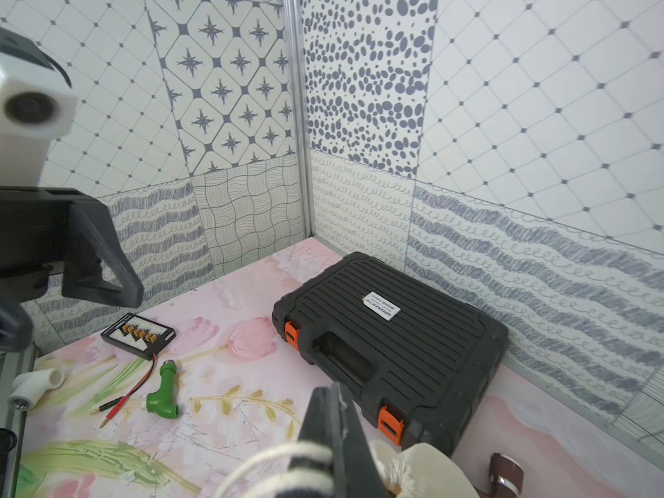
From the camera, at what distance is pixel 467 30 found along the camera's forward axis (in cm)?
42.6

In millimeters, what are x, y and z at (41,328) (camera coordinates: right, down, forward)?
(-635, 162, 600)

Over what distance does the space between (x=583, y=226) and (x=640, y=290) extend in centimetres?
10.0

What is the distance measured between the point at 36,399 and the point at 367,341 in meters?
0.582

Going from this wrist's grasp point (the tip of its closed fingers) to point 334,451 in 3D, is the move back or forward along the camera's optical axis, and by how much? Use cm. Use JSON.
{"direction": "back", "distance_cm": 2.9}

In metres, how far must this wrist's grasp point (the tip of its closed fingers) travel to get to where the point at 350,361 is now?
0.426

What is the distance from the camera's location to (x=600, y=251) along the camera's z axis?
1.297 feet

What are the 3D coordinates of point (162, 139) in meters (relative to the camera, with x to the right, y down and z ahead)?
(-0.381, -0.230, 0.615)

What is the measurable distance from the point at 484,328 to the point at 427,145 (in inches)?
13.03

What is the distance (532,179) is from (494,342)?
0.252 metres

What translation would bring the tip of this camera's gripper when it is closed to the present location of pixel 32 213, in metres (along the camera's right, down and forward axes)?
(-0.187, -0.069, 0.075)

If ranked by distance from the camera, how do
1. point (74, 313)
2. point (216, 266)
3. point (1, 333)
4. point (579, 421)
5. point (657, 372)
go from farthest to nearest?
1. point (216, 266)
2. point (74, 313)
3. point (579, 421)
4. point (657, 372)
5. point (1, 333)

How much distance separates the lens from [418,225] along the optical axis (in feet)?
2.041

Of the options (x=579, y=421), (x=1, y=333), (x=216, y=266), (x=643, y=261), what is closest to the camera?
(x=1, y=333)

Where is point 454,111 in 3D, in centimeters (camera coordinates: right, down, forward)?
(21.1, -22.1, 48.0)

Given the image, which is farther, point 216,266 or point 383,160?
point 216,266

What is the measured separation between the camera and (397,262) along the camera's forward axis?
0.710 m

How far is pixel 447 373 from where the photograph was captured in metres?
0.432

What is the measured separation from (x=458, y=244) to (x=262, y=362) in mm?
444

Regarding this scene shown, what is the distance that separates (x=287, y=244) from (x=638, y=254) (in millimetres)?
816

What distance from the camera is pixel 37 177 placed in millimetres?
183

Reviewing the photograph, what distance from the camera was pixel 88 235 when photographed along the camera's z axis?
0.185 m

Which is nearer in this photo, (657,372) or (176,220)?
(657,372)

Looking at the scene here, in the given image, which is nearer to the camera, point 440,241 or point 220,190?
point 440,241

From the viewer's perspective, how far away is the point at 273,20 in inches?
26.56

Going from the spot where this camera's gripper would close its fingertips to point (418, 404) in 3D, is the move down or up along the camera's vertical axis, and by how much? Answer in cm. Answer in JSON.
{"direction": "down", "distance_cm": 15.2}

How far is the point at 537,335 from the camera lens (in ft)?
1.647
